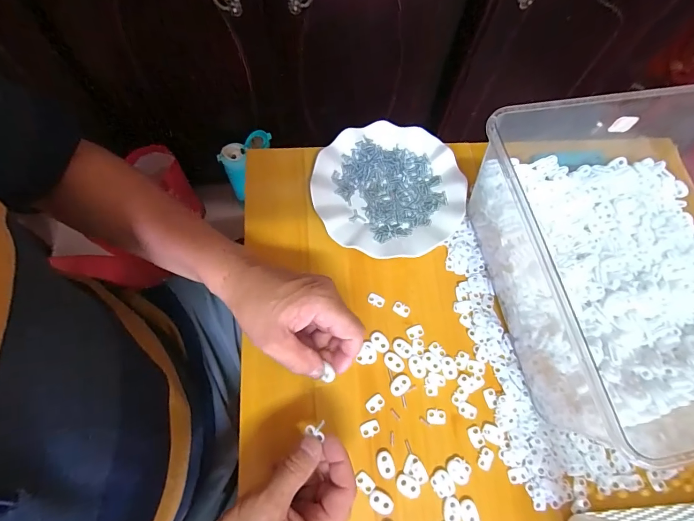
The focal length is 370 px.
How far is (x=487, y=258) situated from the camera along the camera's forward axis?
43.7cm

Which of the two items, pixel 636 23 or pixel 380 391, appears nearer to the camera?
pixel 380 391

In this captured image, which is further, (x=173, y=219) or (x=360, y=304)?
(x=360, y=304)

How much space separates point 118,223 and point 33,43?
0.506 meters

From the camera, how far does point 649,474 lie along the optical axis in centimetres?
36.7

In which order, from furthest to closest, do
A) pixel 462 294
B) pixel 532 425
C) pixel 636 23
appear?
pixel 636 23 → pixel 462 294 → pixel 532 425

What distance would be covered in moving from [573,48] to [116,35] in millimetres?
782

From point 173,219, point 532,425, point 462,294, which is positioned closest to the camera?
point 173,219

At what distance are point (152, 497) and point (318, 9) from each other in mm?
702

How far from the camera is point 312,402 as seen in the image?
1.240 feet

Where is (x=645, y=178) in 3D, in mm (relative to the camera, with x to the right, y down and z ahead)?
(354, -97, 443)

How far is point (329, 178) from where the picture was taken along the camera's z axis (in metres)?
0.461

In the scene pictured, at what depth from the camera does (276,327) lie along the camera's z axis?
310 millimetres

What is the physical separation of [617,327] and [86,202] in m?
0.505

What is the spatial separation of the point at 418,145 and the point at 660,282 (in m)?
0.309

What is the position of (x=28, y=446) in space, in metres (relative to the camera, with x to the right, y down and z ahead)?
(-0.174, 0.102, 0.205)

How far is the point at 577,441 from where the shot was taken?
37.0 cm

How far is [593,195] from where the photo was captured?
437 millimetres

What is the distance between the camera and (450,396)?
1.262 ft

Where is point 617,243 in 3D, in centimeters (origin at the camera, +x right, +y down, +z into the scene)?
(30.4, -1.9, 42.1)

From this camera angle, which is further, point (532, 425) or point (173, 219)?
point (532, 425)

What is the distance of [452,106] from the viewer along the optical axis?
2.620 ft

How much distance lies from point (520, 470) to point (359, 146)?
0.396m
